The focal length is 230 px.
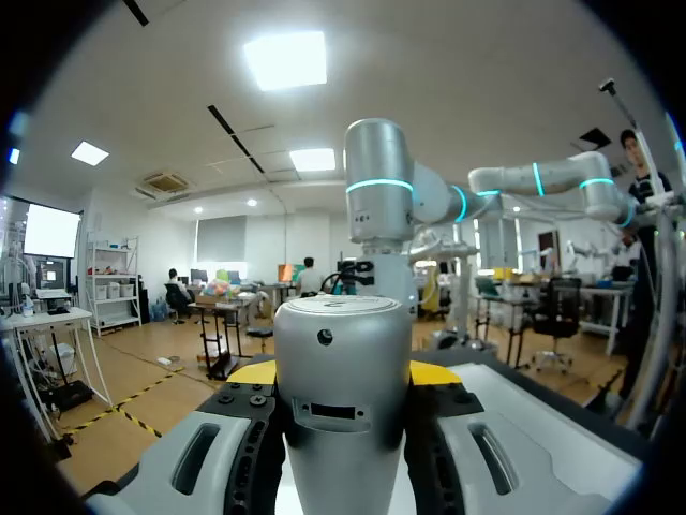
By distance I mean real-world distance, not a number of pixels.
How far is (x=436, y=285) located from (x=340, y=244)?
2259 millimetres

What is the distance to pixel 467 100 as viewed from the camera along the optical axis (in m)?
1.569

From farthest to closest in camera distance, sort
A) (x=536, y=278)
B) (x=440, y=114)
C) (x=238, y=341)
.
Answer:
(x=536, y=278) → (x=238, y=341) → (x=440, y=114)

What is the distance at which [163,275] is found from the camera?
3.828 metres

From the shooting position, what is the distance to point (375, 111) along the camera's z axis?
1960 millimetres

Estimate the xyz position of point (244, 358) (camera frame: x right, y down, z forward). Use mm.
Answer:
(-1198, 1080, 2284)

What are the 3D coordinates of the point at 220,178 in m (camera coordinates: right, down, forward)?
(-2.185, -1.487, 3.233)

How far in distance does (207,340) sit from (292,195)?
316.6cm

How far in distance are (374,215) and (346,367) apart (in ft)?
0.806

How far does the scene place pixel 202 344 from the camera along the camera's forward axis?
8.693 ft

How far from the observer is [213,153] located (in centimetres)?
243.6

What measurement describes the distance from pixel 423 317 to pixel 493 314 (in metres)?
1.506

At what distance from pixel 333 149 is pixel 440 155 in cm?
151.2

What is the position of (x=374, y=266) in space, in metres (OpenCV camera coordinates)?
(0.034, 0.001, 0.294)

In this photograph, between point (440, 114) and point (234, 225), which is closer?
point (440, 114)

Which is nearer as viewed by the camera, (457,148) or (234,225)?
(457,148)

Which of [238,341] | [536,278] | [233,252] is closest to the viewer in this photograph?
[238,341]

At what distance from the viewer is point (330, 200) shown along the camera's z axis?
4543 mm

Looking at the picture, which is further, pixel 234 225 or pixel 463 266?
pixel 234 225

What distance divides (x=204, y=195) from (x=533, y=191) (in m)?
4.707

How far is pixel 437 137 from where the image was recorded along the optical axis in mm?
2370

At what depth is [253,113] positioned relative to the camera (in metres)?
1.817

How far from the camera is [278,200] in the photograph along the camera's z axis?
4276 mm
